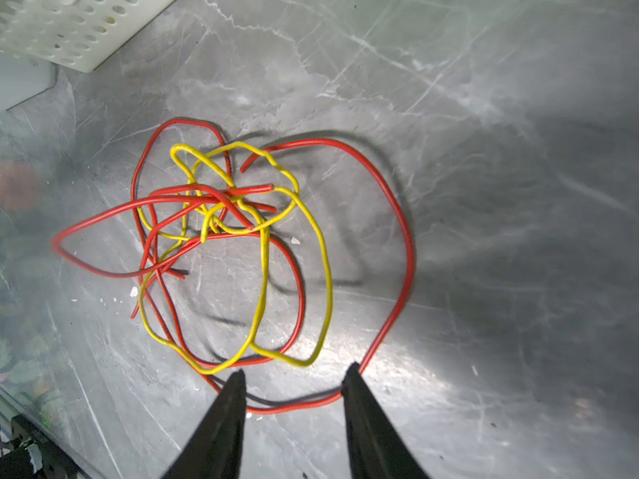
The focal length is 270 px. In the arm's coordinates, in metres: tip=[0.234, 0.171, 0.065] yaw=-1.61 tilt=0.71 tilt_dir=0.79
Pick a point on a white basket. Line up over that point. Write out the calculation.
White basket: at (71, 32)
Spot straight below the gripper: (345, 335)
Error right in the picture ~ -0.214 m
Error up in the picture ~ 0.200 m
Picture right, in the arm's axes = (cos(yaw), sin(yaw)) = (cos(-1.61), sin(-1.61)) = (-0.039, -0.999)
Picture up, in the arm's axes = (-sin(yaw), cos(yaw)) = (0.999, -0.039)
Move = error right * picture right + error up * picture up = -0.214 * (-0.039, -0.999) + 0.200 * (0.999, -0.039) = (0.208, 0.206) m
Goal = tip + move = (0.234, 0.171) + (0.208, 0.206) = (0.442, 0.377) m
Distance to move = sqrt(0.208**2 + 0.206**2) = 0.293 m
Already lined up (within 0.02 m)? 0.293 >= 0.02, so no
